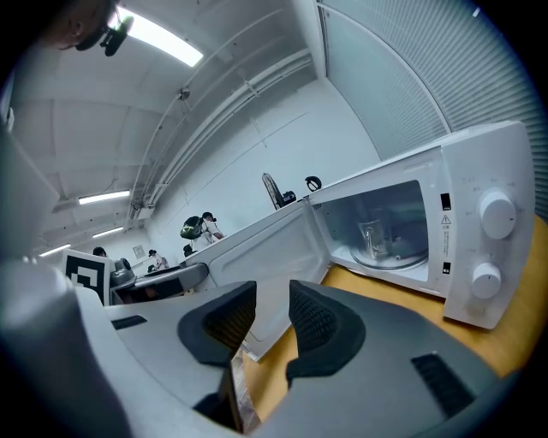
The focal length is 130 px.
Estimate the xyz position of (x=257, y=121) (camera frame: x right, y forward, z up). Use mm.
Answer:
(-235, 1977, 1639)

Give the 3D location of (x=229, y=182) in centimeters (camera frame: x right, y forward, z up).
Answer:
(-81.7, 243.4, 64.2)

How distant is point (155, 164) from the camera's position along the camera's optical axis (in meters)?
2.45

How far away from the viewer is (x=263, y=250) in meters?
0.26

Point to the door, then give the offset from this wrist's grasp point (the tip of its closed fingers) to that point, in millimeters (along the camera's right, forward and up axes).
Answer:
(266, 257), offset (-1, 149, -34)

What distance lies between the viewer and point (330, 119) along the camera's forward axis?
4.939ft

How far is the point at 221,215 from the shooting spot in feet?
8.75

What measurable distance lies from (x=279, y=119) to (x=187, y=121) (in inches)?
77.02

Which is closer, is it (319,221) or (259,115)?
(319,221)

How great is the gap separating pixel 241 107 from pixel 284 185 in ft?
4.83

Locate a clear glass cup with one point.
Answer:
[374, 239]

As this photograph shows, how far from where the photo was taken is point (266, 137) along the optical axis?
1978 millimetres

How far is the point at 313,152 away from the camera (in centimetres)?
172.7

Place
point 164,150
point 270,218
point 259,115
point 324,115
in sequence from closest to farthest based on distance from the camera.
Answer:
point 270,218, point 324,115, point 259,115, point 164,150

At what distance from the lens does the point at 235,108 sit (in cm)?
166.6

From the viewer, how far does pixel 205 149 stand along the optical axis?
2.51 meters

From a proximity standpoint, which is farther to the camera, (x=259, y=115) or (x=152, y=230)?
(x=152, y=230)

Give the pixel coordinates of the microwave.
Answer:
(479,249)

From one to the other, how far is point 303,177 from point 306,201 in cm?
162.3

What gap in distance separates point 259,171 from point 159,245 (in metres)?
5.14
